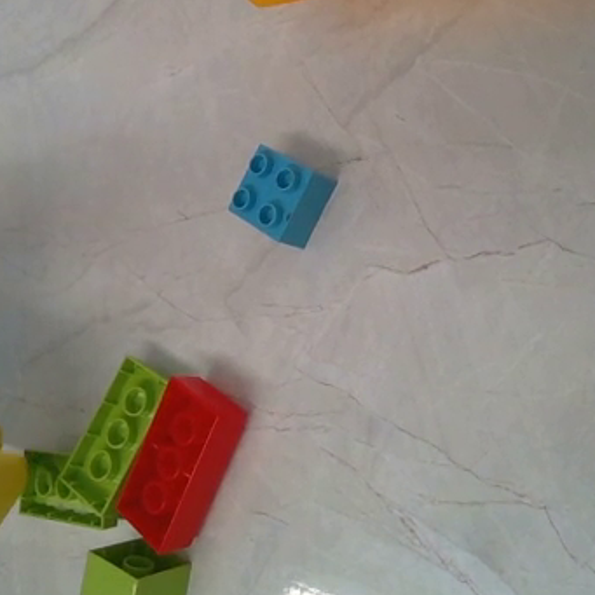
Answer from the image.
**If y counts upward from the bottom of the image, does max(y of the small green brick located at <133, 587>, y of the light blue lego located at <280, 199>) equal the y of the small green brick located at <133, 587>?
1: no
2: yes**
1

**Which direction, right or left as seen in the image, should the light blue lego located at <280, 199> be nudged to get it farther from the small green brick located at <133, 587>?
1: right
2: left**
1

**To keep the small green brick located at <133, 587> in view, which half of the photo should you cover, the left or right?
1: left
2: right**
2

